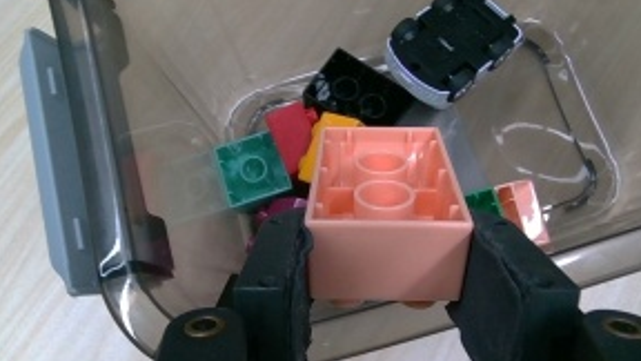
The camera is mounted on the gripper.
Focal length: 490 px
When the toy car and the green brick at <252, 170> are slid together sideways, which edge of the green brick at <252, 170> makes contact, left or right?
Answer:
right
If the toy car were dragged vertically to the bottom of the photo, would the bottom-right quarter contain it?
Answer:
yes
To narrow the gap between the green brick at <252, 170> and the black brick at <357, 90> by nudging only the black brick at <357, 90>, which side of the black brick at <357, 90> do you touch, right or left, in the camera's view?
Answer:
right
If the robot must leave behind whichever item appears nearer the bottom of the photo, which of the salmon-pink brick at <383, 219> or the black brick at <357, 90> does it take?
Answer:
the black brick
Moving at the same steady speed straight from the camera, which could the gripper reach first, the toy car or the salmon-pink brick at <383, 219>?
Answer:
the salmon-pink brick
